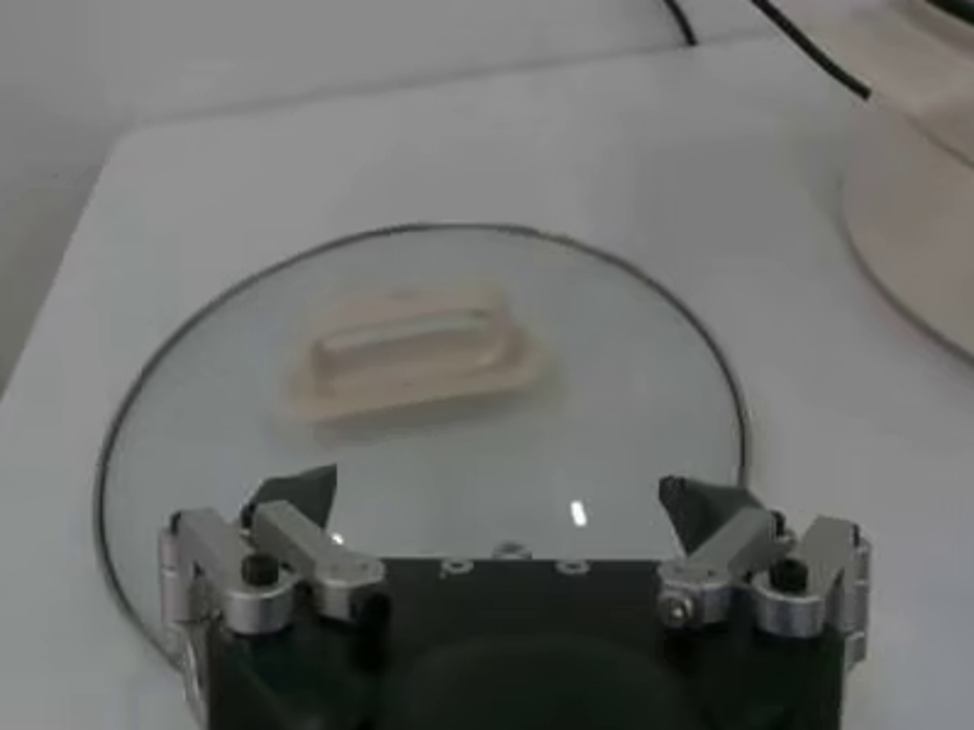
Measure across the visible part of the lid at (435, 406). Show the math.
Actual span ≈ 28.1 cm
Endpoints: (102, 455), (723, 364)
Span in pixels = √((723 − 102)² + (455 − 364)²) = 628 px
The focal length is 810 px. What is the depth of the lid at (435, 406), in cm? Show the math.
Distance = focal length × actual span / span in pixels = 810 × 28.1 / 628 = 36.2 cm
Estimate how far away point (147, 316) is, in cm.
43.3
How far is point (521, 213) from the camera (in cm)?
47.5
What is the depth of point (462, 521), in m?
0.312
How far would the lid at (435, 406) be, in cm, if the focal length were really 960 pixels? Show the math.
Distance = focal length × actual span / span in pixels = 960 × 28.1 / 628 = 43.0 cm
